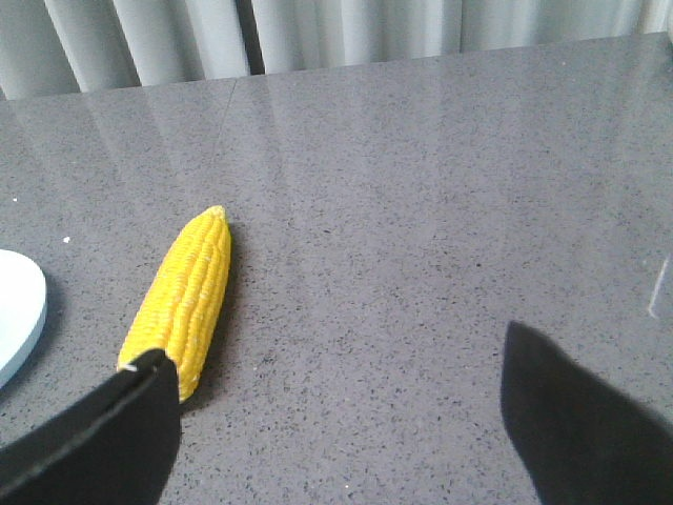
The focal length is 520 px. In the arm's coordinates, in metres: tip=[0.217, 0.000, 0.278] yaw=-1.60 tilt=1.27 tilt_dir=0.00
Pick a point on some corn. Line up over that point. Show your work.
Corn: pixel (176, 318)
Spot straight below the gripper: below the image
Error right in the image ≈ -0.113 m
Error up in the image ≈ 0.144 m
Image right, in the arm's axes = (cos(yaw), sin(yaw)) = (cos(-1.60), sin(-1.60)) = (-0.029, -1.000)
Image up, in the arm's axes = (-sin(yaw), cos(yaw)) = (1.000, -0.029)
Move = error right × image right + error up × image up = -0.113 × (-0.029, -1.000) + 0.144 × (1.000, -0.029) = (0.147, 0.109) m
New position = tip + move = (0.217, 0.000) + (0.147, 0.109) = (0.364, 0.109) m
Length of the move = √(0.147² + 0.109²) = 0.183 m
Already lined up (within 0.02 m)? 0.183 ≥ 0.02, so no
